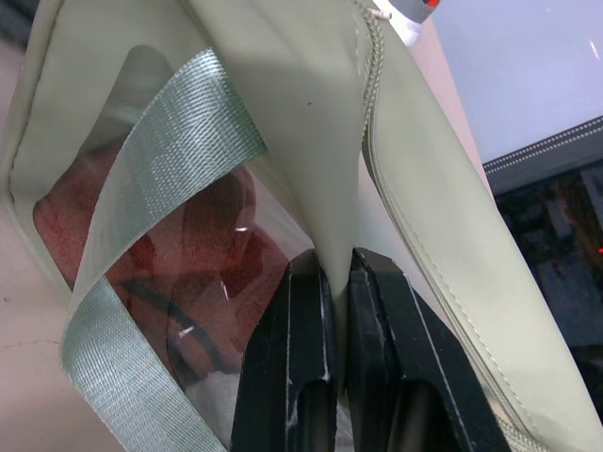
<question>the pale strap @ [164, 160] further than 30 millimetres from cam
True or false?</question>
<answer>True</answer>
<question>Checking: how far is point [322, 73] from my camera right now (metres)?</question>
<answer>The depth is 0.072 metres.</answer>
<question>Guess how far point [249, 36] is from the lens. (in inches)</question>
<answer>Point [249, 36] sits about 2.6 inches away.</answer>
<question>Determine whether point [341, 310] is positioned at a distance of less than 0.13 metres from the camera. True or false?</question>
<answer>True</answer>
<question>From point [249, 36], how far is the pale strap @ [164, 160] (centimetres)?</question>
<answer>2.7 centimetres or so.</answer>
